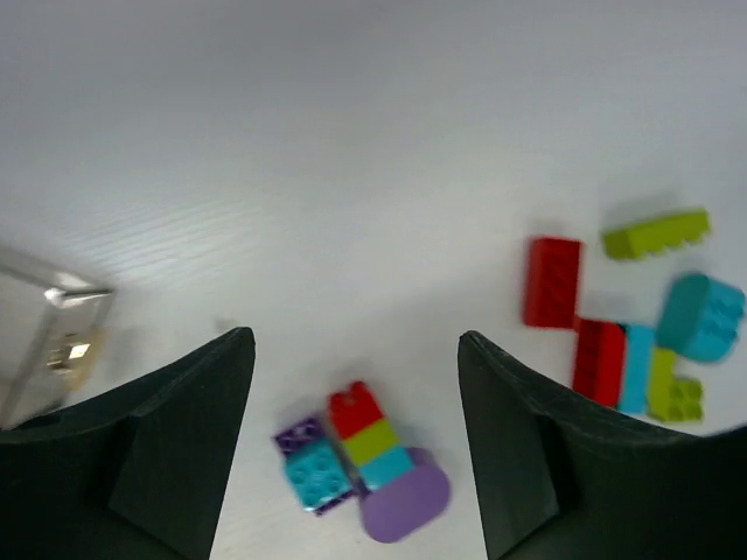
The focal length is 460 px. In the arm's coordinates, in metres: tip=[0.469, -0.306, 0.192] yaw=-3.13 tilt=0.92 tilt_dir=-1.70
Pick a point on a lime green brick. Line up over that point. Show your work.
Lime green brick: pixel (375, 438)
Going straight down, the gripper lands at: (316, 318)
Gap right in the image ≈ 0.035 m
Gap up in the image ≈ -0.075 m
Image right, in the arm's axes = (cos(yaw), sin(yaw)) = (cos(-3.13), sin(-3.13)) = (-1.000, -0.012)
Image up, in the arm's axes = (-sin(yaw), cos(yaw)) = (0.012, -1.000)
Move = gap right * image right + gap up * image up = 0.035 * (-1.000, -0.012) + (-0.075) * (0.012, -1.000) = (-0.036, 0.075) m
Goal = tip + move = (0.469, -0.306) + (-0.036, 0.075) = (0.433, -0.231) m
Length of the move = sqrt((-0.036)^2 + 0.075^2) = 0.083 m
Lined up to begin with (within 0.02 m)? 0.083 >= 0.02, so no
